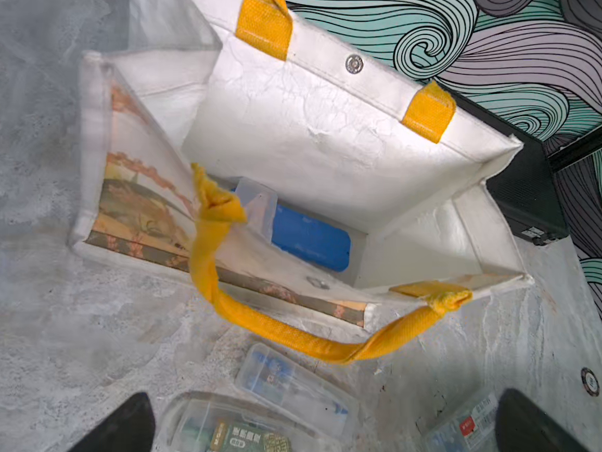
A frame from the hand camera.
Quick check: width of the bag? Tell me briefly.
Around 29 cm, I'd say.
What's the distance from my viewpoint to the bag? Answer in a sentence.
I'd estimate 26 cm.
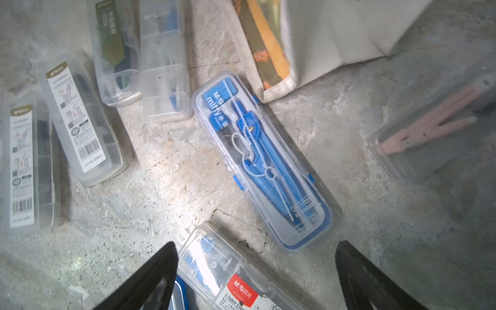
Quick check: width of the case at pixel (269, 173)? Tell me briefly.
Around 6 cm, I'd say.
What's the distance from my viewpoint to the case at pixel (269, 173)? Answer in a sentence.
I'd estimate 15 cm.
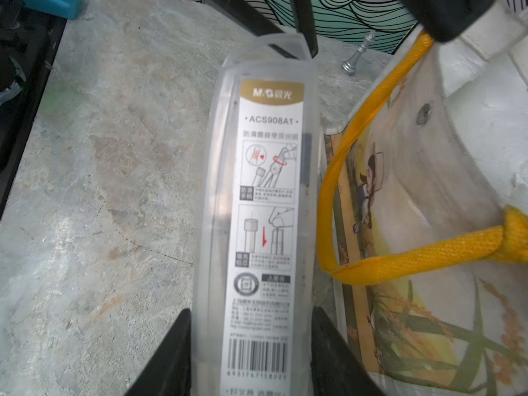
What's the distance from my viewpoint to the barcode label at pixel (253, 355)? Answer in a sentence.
I'd estimate 7 cm.
